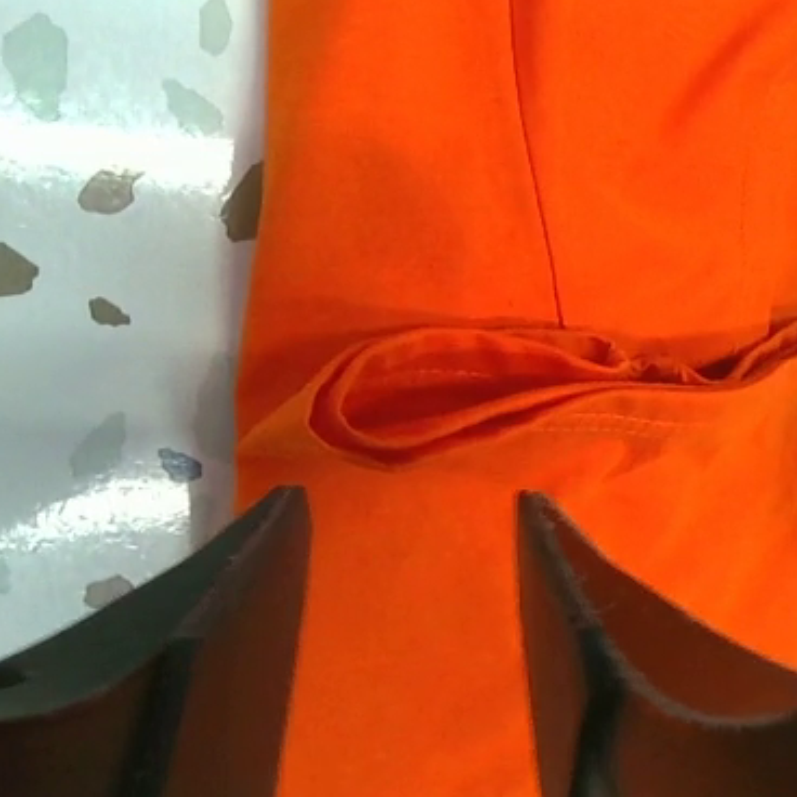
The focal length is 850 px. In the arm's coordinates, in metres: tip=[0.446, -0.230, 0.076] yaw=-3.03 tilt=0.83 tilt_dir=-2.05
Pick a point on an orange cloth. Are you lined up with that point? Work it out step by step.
Orange cloth: pixel (568, 66)
Going straight down, the gripper lands at: (349, 469)
Gap right in the picture: about 0.073 m
Gap up in the picture: about 0.086 m
Picture right, in the arm's axes = (cos(yaw), sin(yaw)) = (cos(-3.03), sin(-3.03)) = (-0.994, -0.111)
Picture up, in the arm's axes = (-sin(yaw), cos(yaw)) = (0.111, -0.994)
Move = gap right * picture right + gap up * picture up = 0.073 * (-0.994, -0.111) + 0.086 * (0.111, -0.994) = (-0.063, -0.094) m
Goal = tip + move = (0.446, -0.230) + (-0.063, -0.094) = (0.383, -0.324) m
Distance to move = sqrt((-0.063)^2 + (-0.094)^2) = 0.113 m
Lined up (within 0.02 m)? 0.113 >= 0.02, so no
